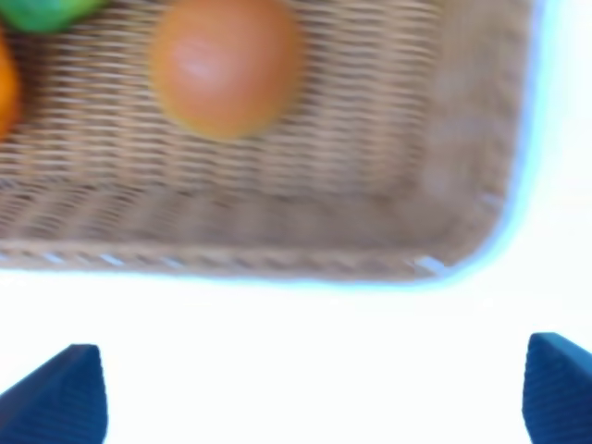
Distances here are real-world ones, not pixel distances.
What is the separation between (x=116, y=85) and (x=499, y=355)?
24.9 cm

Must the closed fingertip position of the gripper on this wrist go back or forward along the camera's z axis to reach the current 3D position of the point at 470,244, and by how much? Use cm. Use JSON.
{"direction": "forward", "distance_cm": 11.3}

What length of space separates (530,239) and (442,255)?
0.10 metres

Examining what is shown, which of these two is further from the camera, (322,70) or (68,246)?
(322,70)

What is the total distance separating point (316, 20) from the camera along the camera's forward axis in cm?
29.2

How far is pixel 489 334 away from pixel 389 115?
131 millimetres

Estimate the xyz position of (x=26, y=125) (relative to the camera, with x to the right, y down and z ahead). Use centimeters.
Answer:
(-13.9, -5.2, 29.1)

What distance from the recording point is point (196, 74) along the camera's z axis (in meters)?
0.24

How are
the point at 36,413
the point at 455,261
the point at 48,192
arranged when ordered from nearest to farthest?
the point at 36,413
the point at 455,261
the point at 48,192

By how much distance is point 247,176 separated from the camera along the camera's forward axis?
0.962ft

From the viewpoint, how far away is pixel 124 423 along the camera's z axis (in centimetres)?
30.9

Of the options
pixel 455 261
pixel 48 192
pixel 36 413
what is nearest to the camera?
pixel 36 413

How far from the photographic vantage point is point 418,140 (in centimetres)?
29.0

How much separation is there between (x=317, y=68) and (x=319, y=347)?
0.15 m

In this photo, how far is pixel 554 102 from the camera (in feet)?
1.00

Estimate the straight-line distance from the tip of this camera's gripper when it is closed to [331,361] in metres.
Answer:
0.19

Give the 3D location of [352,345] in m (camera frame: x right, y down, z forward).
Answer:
(0.032, 0.066, 0.307)

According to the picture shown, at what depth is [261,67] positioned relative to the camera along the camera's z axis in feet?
0.79

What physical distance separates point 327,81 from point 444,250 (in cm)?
11.3

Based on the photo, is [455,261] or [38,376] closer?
[38,376]

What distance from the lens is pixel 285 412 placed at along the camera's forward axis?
307mm

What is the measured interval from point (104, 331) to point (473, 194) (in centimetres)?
20.7

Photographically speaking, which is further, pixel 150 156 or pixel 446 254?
pixel 150 156

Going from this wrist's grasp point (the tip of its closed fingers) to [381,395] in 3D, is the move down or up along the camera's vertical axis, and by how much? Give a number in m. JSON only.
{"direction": "down", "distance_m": 0.062}

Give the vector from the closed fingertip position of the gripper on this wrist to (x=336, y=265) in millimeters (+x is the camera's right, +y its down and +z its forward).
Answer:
(13, -14, 113)

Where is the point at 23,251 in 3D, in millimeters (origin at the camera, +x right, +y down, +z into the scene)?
(-114, 11, 237)

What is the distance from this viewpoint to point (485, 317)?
0.31 m
